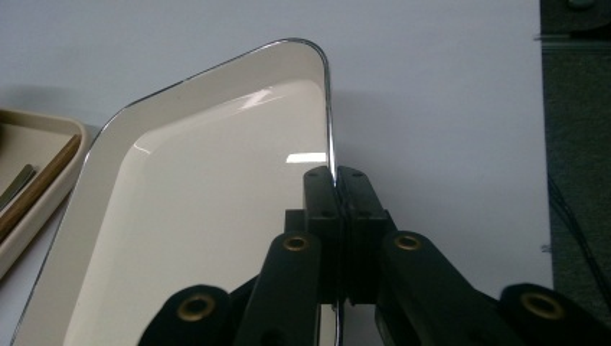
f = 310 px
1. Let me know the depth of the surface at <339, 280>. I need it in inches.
I'd estimate 3.2 inches.
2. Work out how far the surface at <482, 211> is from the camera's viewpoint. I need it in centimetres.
About 13.2 centimetres from the camera.
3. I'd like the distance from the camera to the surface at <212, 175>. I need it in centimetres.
Maybe 17.9 centimetres.
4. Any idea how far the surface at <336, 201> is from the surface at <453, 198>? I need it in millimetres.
Roughly 77 millimetres in a straight line.
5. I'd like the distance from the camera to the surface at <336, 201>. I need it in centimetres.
About 8.6 centimetres.
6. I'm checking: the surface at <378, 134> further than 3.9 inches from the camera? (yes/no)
yes
